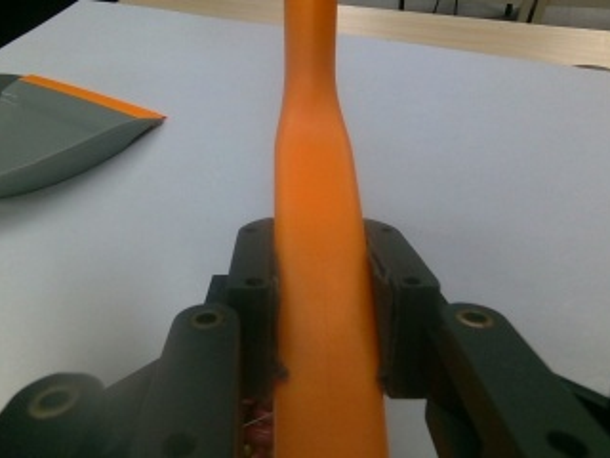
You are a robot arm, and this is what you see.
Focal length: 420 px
### Next: the point at column 321, row 119 or the point at column 435, row 245, which is closer to the camera?
[a] the point at column 321, row 119 [b] the point at column 435, row 245
[a]

### What's the camera-distance offset of the point at column 502, row 69 beyond the point at column 569, row 218?
[a] 19.4 centimetres [b] 6.0 centimetres [c] 13.1 centimetres [d] 8.9 centimetres
[d]

### How distant is the point at column 435, row 245 from the point at column 197, row 325?
[a] 16.9 centimetres [b] 30.3 centimetres
[a]

### Depth order question: does the point at column 197, row 325 come after the point at column 330, row 187 going away from the camera?
[a] No [b] Yes
[a]

### Range to the point at column 75, row 107?
[a] 32.3 centimetres [b] 15.9 centimetres
[a]

### Can you estimate how far the point at column 75, row 107 is from the point at column 330, row 187?
[a] 46.2 centimetres [b] 68.9 centimetres [c] 31.0 centimetres [d] 20.8 centimetres
[c]

### What's the distance between the point at column 502, row 69 and the point at column 569, row 218?
[a] 7.7 centimetres [b] 14.1 centimetres
[b]

